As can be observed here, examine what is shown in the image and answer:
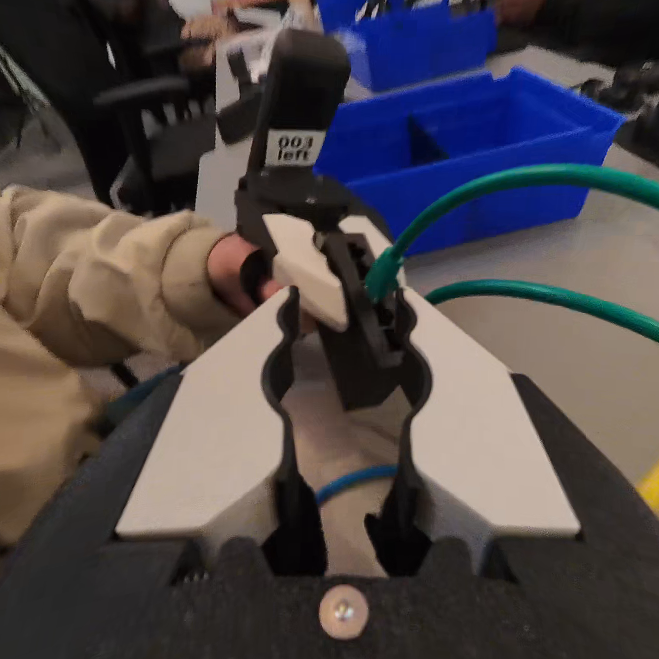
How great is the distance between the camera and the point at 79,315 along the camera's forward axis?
0.34 metres

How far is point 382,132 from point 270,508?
54.7 centimetres

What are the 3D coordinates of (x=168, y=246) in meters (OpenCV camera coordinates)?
(-0.126, -0.065, 0.330)

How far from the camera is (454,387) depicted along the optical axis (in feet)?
0.29

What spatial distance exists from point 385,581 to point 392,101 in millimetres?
562

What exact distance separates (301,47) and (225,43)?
1686 millimetres

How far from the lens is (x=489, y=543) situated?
6.1 centimetres

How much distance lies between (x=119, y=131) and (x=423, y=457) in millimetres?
1477

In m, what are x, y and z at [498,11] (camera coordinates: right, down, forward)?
(0.472, -0.876, 1.104)

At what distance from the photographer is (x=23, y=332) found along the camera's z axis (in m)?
0.31

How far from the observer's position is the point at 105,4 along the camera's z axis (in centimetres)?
159.0

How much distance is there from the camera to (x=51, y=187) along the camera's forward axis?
8.976ft

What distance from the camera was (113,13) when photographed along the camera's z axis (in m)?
1.61

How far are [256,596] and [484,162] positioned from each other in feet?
1.28

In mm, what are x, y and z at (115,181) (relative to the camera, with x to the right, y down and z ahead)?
(-647, -449, 1286)

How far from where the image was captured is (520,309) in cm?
35.6

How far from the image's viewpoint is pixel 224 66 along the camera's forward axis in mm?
1332
